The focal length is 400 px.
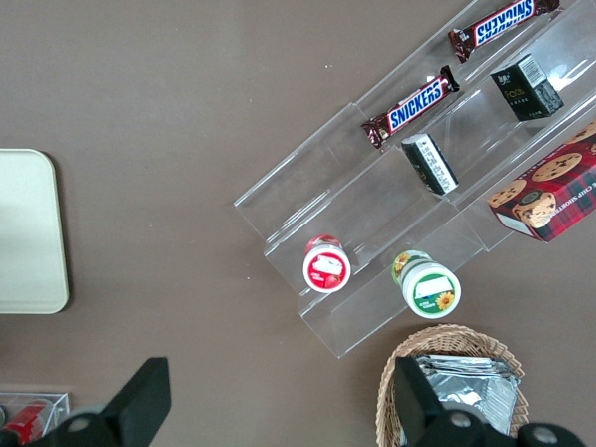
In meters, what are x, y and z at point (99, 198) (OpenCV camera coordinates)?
(-0.289, -0.037, 0.590)

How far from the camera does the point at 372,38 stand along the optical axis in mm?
543

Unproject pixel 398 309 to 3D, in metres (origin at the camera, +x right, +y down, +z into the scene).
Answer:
(0.139, 0.119, 0.541)

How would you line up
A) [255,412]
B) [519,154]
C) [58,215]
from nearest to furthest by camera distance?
1. [519,154]
2. [58,215]
3. [255,412]

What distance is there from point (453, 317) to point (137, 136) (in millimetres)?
548

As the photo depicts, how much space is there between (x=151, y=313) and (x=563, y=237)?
641 mm

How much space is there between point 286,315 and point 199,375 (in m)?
0.17

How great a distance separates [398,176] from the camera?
0.58 metres

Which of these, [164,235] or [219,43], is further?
[164,235]

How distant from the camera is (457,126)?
1.845ft

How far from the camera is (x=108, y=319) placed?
2.063 ft

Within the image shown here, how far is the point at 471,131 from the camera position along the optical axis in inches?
22.21

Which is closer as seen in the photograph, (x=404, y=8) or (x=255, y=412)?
(x=404, y=8)

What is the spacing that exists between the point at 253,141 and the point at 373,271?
262mm

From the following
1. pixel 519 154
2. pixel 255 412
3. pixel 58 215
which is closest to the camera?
pixel 519 154

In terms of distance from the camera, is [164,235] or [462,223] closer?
[462,223]

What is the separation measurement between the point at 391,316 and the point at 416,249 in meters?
0.10

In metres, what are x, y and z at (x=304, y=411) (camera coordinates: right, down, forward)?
(0.012, 0.309, 0.651)

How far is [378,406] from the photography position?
57.6 cm

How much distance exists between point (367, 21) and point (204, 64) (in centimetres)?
23.1

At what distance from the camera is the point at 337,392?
644mm

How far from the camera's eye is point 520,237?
0.59 metres

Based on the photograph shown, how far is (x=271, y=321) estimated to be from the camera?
624 mm
